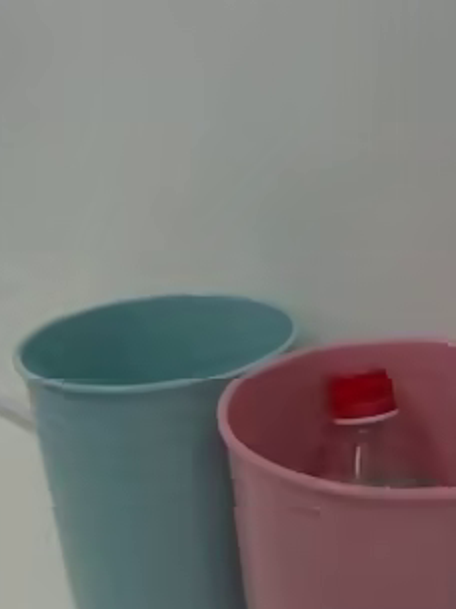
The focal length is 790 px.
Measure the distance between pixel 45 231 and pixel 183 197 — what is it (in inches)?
8.32

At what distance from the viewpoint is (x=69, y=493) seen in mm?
433

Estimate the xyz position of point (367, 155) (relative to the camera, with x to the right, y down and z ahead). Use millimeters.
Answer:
(78, -82, 446)

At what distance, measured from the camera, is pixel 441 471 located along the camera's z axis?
1.353 feet

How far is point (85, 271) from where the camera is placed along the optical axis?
0.70 m

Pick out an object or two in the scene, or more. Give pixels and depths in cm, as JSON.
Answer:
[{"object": "bottle", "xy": [365, 429], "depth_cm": 40.7}]

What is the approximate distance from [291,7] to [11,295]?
0.47m

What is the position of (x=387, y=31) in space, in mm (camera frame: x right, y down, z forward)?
(83, -141, 418)

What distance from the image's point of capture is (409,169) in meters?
0.43

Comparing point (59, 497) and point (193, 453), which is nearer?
point (193, 453)

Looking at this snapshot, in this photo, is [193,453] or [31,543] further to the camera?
[31,543]

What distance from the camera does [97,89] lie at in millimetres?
622

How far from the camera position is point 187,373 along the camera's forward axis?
0.53m

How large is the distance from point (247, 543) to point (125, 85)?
375 millimetres

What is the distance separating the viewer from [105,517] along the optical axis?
0.42 meters

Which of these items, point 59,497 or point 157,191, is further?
point 157,191

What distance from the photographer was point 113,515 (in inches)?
16.41

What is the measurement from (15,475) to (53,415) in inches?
16.11
